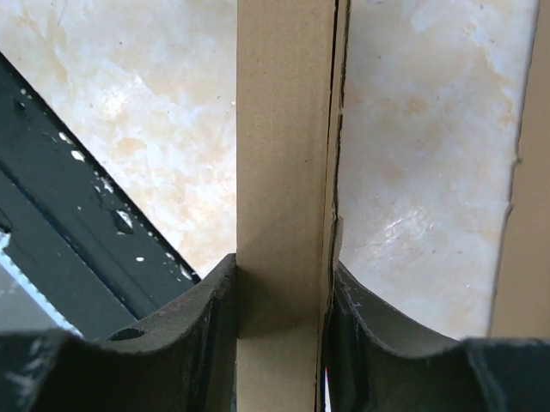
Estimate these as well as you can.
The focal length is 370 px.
I need the actual distance from the spot at pixel 418,339 to the spot at pixel 183,227, not the on-screen one.
=> 0.251 meters.
I need the actual distance from the spot at pixel 229,234 to the spot at pixel 30,311, not the on-screen one.
=> 0.198 meters.
I need the actual distance from the spot at pixel 190,209 to the spot at pixel 372,118, not the on-screen one.
=> 0.153 meters.
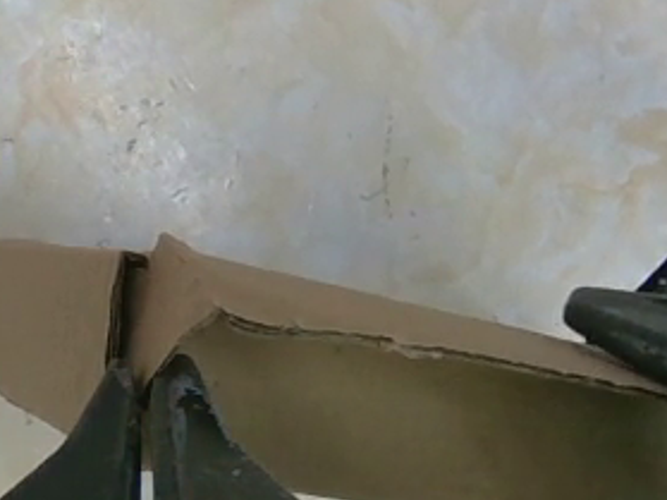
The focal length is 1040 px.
I need the actual distance from the spot at pixel 149,46 to the spot at pixel 579,362, not the on-screen one.
=> 0.161 meters.
I need the actual distance from the spot at pixel 378,199 to the spot at pixel 362,328, not the on-screen one.
=> 0.172 meters.
I need the actual distance from the spot at pixel 359,106 to the spot at pixel 438,247, not the on-screen one.
=> 0.053 meters.
